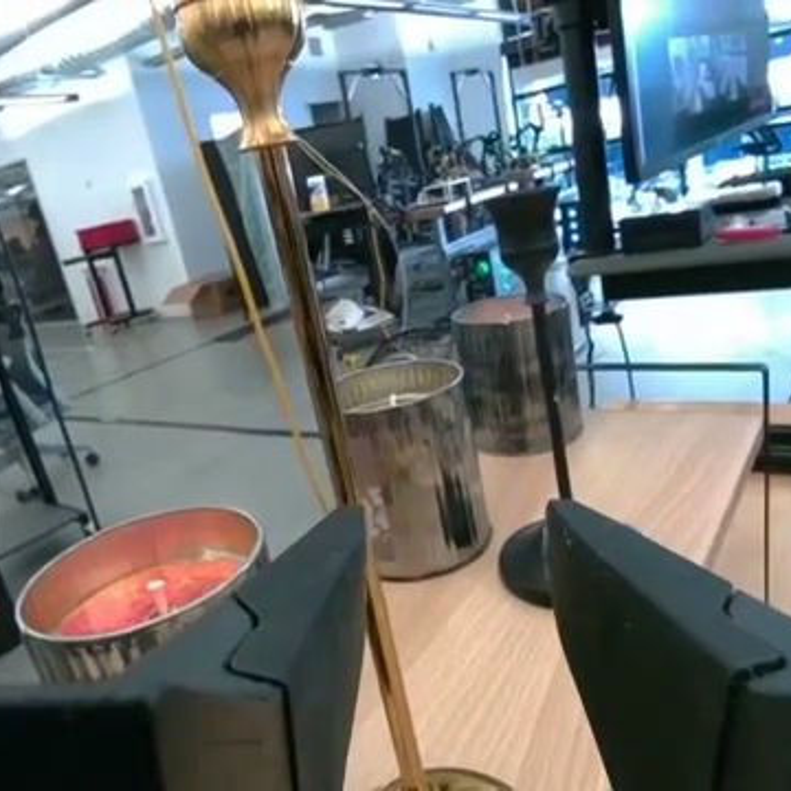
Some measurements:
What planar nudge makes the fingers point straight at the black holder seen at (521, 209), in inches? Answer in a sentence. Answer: Adjust 1.7 inches to the right and 1.3 inches up.
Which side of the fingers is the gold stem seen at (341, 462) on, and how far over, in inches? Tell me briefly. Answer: 0.8 inches to the left, roughly.
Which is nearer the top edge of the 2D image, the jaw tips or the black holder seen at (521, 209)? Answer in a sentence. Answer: The black holder seen at (521, 209) is closer to the top edge than the jaw tips.
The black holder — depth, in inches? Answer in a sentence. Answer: It's roughly 10.7 inches from the lens.
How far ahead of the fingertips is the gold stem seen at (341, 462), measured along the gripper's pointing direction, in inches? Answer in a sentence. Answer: The gold stem seen at (341, 462) is 1.8 inches ahead.
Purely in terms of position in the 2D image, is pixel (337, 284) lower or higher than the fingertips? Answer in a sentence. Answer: In the 2D image, pixel (337, 284) appears higher than the fingertips.
